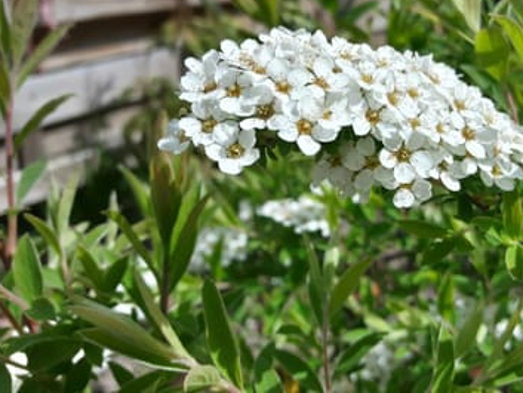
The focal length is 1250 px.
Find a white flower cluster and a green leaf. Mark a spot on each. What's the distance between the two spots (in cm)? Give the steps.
White flower cluster: at (348, 114), depth ≈ 28.9 cm
Green leaf: at (123, 335), depth ≈ 28.4 cm
Gap across the image ≈ 7.1 cm
Depth gap = 28.9 − 28.4 = 0.5 cm
Distance = √(gap across the image² + depth gap²) = √(7.1² + 0.5²) = 7.1 cm
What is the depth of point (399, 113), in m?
0.290
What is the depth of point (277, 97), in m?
0.287
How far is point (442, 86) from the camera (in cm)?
30.8
